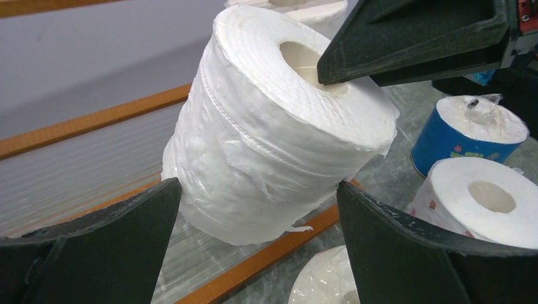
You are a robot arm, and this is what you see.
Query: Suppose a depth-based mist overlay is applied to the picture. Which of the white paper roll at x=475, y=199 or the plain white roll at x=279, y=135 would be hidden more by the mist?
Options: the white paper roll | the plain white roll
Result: the white paper roll
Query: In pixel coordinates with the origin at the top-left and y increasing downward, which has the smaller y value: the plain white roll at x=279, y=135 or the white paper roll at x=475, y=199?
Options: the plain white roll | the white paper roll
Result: the plain white roll
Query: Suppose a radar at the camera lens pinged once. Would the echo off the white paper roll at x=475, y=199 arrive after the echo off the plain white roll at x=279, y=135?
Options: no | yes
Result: yes
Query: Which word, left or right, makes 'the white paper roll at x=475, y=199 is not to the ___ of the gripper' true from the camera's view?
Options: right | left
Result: left
